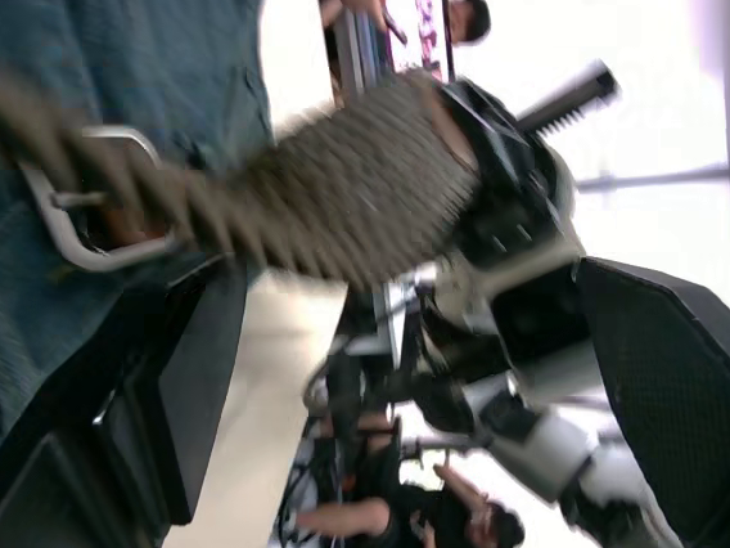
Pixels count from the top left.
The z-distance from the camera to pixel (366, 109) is 11.3 centimeters.
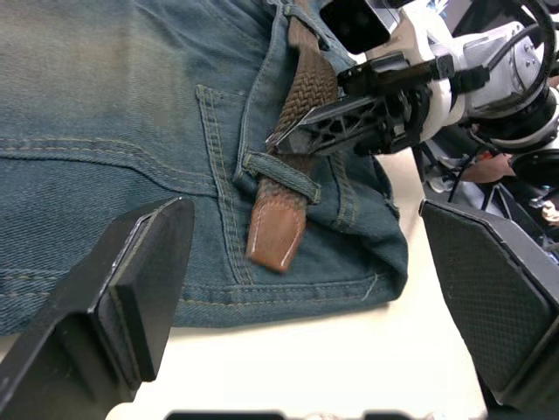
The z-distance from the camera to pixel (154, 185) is 16.5 centimeters.
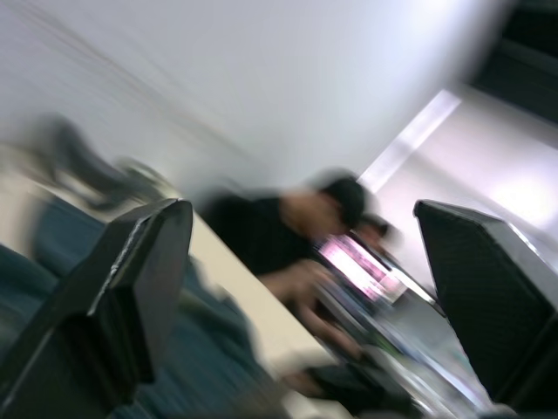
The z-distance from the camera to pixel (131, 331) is 6.5 centimeters.
